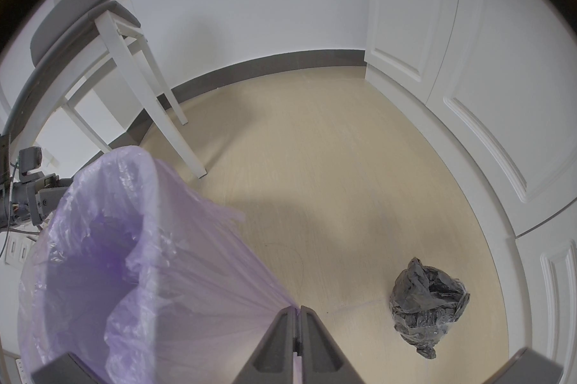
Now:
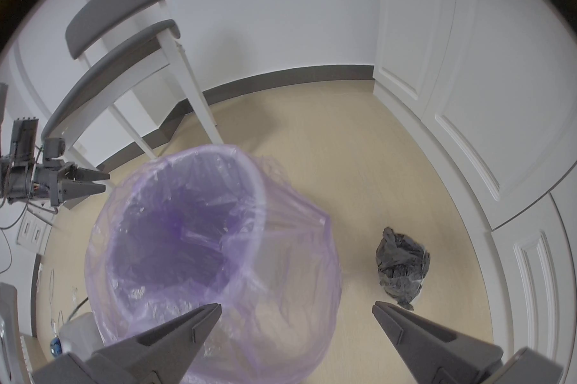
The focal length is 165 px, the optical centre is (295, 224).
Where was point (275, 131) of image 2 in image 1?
[253, 123]
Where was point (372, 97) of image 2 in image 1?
[364, 83]
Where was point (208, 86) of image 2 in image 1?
[181, 80]
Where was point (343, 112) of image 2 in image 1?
[333, 99]
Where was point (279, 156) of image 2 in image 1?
[256, 153]
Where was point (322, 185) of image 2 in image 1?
[311, 187]
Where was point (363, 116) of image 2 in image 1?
[355, 102]
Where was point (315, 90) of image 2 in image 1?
[299, 78]
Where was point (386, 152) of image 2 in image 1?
[387, 143]
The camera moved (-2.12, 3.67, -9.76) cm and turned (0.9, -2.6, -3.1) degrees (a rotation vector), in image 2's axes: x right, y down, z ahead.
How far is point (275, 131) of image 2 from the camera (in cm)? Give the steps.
In image 1: (253, 123)
Lens distortion: too large to triangulate
Depth ≈ 56.7 cm
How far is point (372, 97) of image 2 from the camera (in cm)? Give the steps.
In image 1: (364, 83)
Lens distortion: too large to triangulate
Depth ≈ 63.6 cm
